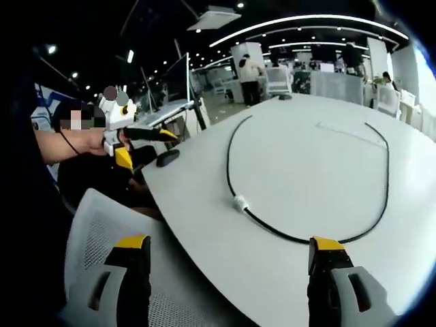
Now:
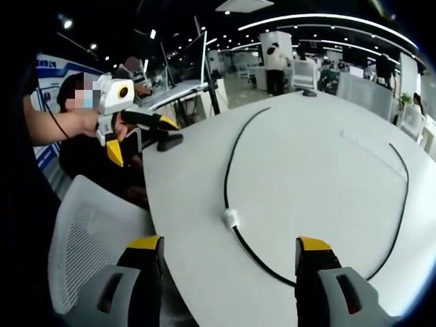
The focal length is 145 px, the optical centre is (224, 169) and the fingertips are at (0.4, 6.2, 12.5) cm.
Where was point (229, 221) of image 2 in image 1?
[239, 205]
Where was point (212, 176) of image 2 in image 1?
[214, 177]
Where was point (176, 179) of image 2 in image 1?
[182, 185]
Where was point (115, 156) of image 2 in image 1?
[125, 161]
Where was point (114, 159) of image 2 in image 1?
[124, 164]
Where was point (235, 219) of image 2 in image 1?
[244, 202]
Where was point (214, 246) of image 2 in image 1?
[231, 228]
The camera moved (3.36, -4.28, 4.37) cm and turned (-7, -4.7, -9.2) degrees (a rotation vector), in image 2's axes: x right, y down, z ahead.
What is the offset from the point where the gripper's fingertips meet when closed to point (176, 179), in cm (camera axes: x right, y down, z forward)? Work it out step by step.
In image 1: (182, 185)
Lens distortion: small
Without the rotation = (182, 185) rotated by (7, 4.7, 9.2) degrees = (194, 161)
Disparity in x = 194 − 176 = 18 px
Pixels from centre = 194 − 224 = -30 px
Depth = (focal length × move right − pixels from centre × move ahead) ÷ disparity = (145 × 3.36 − (-30) × 4.37) ÷ 18 = (487.2 − (-131.1)) ÷ 18 = 618.3 ÷ 18 = 34.3 cm
Right of the camera ≈ -11.8 cm
Down from the camera ≈ 2.5 cm
From the fingertips = (right, down, depth) − fingertips = (-11.8, 2.5, 34.3) − (0.4, 6.2, 12.5) = (-12.2, -3.7, 21.8) cm
If I closed now, would that point be between the fingertips? no
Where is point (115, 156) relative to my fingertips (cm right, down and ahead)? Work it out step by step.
In image 1: (125, 161)
Lens distortion: too large to triangulate
Estimated depth ≈ 17.9 cm
Right of the camera ≈ -17.2 cm
Down from the camera ≈ -2.1 cm
From the fingertips = (right, down, depth) − fingertips = (-17.2, -2.1, 17.9) − (0.4, 6.2, 12.5) = (-17.6, -8.3, 5.4) cm
If I closed now, would that point be between the fingertips? no
